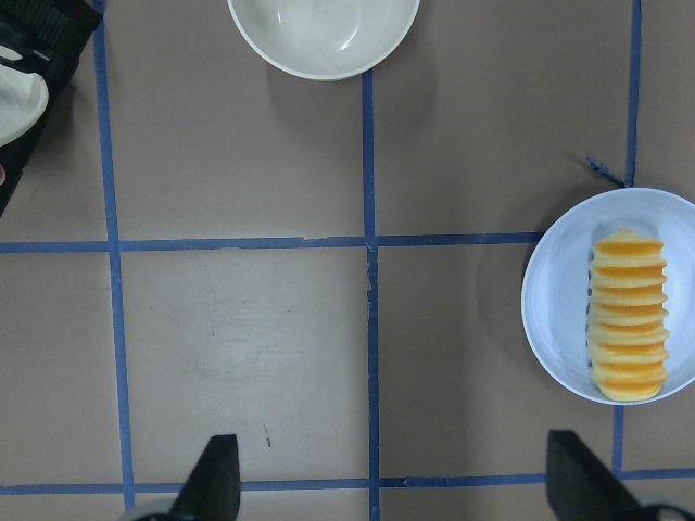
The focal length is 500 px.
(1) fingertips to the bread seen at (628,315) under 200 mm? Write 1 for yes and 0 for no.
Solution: 0
